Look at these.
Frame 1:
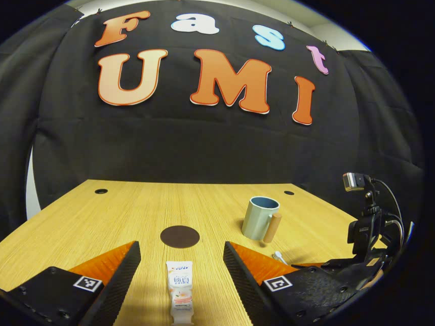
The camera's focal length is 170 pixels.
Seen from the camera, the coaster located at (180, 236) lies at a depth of 14 in.
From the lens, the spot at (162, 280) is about 8 in away.
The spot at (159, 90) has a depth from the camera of 23 in.
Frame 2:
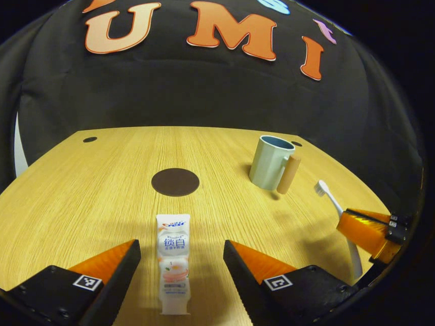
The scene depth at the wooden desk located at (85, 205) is 8 in.
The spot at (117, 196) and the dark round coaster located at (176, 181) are 5 in apart.
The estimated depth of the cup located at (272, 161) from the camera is 12 in.
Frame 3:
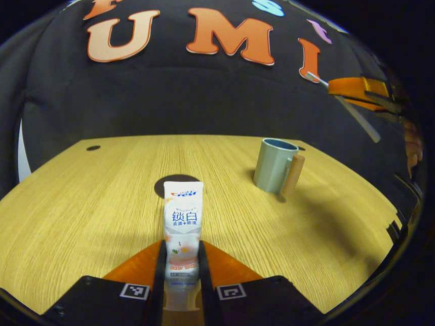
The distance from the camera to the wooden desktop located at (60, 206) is 7 in.
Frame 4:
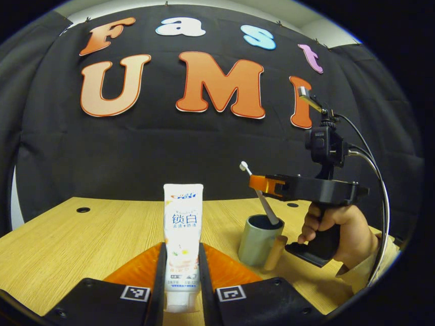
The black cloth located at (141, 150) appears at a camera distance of 23 in.
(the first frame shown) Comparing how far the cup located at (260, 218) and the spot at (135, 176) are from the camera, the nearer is the cup located at (260, 218).
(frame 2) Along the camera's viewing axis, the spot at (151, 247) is 7 in out.
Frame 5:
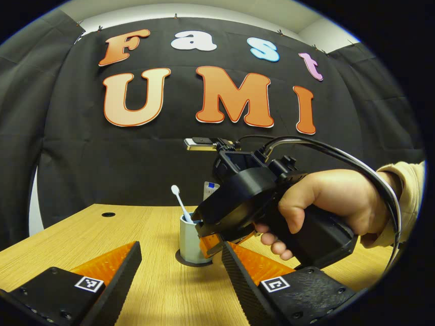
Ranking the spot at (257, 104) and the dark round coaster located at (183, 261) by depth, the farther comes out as the spot at (257, 104).
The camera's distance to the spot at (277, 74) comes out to 30 in.
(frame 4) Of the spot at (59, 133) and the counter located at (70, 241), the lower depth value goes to the counter located at (70, 241).
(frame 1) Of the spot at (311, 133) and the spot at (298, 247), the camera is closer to the spot at (298, 247).
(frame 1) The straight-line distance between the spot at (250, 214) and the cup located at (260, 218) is 1 in.
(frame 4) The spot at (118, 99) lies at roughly 20 in from the camera.
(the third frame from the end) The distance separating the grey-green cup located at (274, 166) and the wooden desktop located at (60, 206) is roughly 17 in.
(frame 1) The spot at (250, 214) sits 15 in from the camera.
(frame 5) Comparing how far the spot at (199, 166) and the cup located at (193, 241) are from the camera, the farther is the spot at (199, 166).
